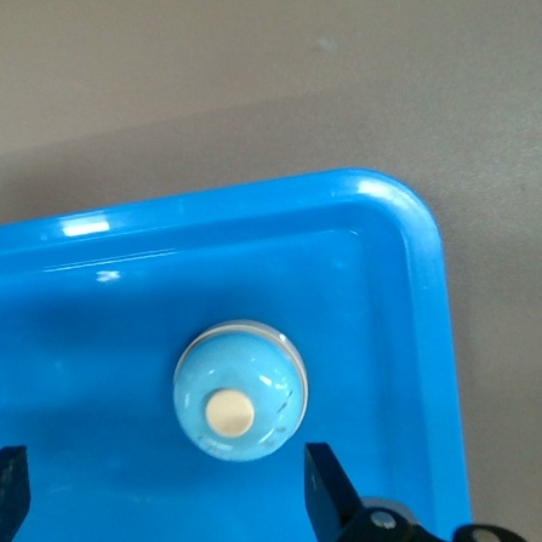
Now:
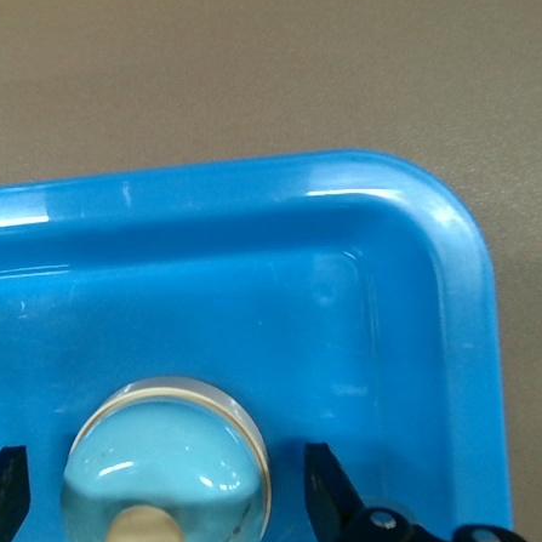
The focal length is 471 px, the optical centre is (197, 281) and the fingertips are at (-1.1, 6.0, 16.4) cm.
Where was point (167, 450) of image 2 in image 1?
[239, 361]
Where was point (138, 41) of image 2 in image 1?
[206, 96]
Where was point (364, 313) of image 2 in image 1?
[366, 272]
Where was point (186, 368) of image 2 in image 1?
[247, 313]
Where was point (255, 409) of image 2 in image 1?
[296, 340]
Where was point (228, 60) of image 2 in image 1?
[267, 104]
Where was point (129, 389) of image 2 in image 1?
[211, 328]
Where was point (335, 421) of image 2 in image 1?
[349, 346]
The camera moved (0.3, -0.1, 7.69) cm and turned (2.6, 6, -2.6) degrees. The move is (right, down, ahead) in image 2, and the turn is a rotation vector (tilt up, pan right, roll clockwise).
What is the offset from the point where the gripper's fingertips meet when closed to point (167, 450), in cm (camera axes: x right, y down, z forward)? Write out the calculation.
Match in image 1: (239, 361)
Lens distortion: small
Corrected for the turn = (239, 361) rotated by (-2.6, -6, 2.6) degrees = (186, 384)
Disparity in y = 384 - 450 = -66 px
Pixels from centre = 384 - 281 = 103 px
Depth = (focal length * move down - pixels from centre * move ahead) / disparity = (471 * (-0.1) - 103 * 7.69) / (-66) = (-47.1 - 792.07) / (-66) = -839.17 / (-66) = 12.7 cm
Right of the camera = (x - centre x) * depth / focal length = (167 - 197) * 12.7 / 471 = -0.8 cm
Down from the camera = (y - centre y) * depth / focal length = (450 - 281) * 12.7 / 471 = 4.6 cm
Offset = (right, down, depth) - fingertips = (-0.8, 4.6, 12.7) - (-1.1, 6.0, 16.4) = (0.3, -1.4, -3.7) cm
Between the fingers? no
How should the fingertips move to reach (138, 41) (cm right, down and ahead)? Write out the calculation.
Match in image 1: (206, 96)
Lens distortion: small
Corrected for the turn = (206, 96) rotated by (-2.6, -6, 2.6) degrees = (165, 119)
Disparity in y = 119 - 41 = 78 px
Pixels from centre = 119 - 281 = -162 px
Depth = (focal length * move down - pixels from centre * move ahead) / disparity = (471 * (-0.1) - (-162) * 7.69) / 78 = (-47.1 - (-1245.78)) / 78 = 1198.68 / 78 = 15.4 cm
Right of the camera = (x - centre x) * depth / focal length = (138 - 197) * 15.4 / 471 = -1.9 cm
Down from the camera = (y - centre y) * depth / focal length = (41 - 281) * 15.4 / 471 = -7.8 cm
Offset = (right, down, depth) - fingertips = (-1.9, -7.8, 15.4) - (-1.1, 6.0, 16.4) = (-0.8, -13.8, -1.0) cm
Between the fingers? no
